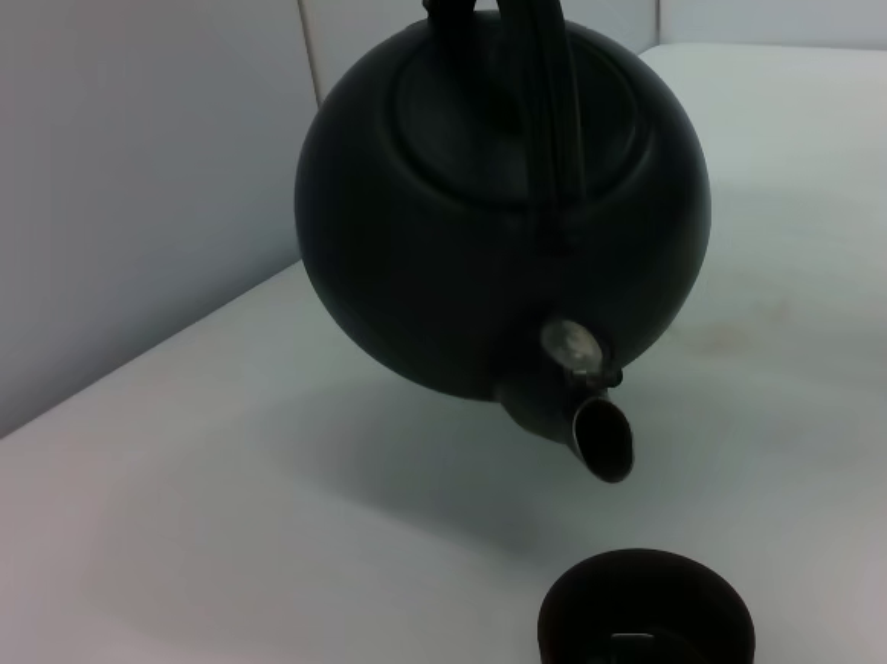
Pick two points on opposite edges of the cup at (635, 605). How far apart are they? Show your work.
Physical span ≈ 5.0 cm
Edge pixels: (541, 605), (745, 605)
Span in the image = 745 - 541 = 204 px
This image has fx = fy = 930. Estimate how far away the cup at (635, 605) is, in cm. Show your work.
Depth = focal length × physical span / span in the image = 930 × 5.0 / 204 = 22.8 cm
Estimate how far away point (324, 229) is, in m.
0.25
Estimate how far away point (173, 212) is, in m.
0.43
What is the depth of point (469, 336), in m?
0.23
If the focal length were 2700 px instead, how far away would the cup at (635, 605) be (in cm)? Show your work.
Depth = focal length × physical span / span in the image = 2700 × 5.0 / 204 = 66.2 cm
